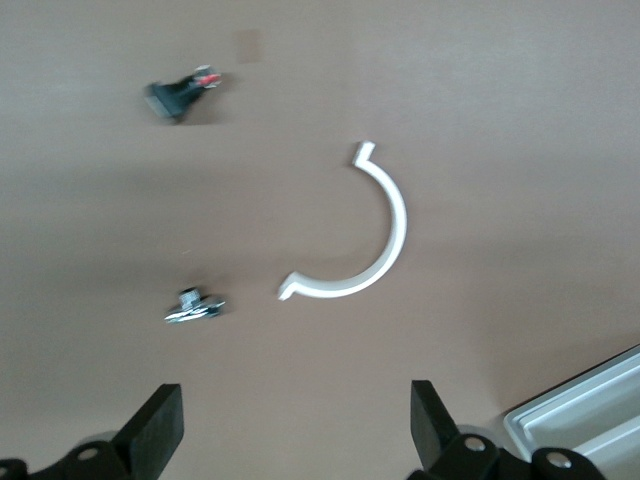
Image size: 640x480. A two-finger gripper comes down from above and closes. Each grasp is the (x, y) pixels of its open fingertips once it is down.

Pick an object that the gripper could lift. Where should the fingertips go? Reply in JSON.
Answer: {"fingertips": [[376, 249], [400, 262]]}

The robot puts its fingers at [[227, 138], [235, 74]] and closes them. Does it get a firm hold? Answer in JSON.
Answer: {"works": false, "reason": "misses"}

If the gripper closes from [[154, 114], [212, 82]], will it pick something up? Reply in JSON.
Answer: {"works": false, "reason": "slips"}

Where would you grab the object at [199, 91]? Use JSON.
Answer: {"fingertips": [[172, 72], [197, 121]]}

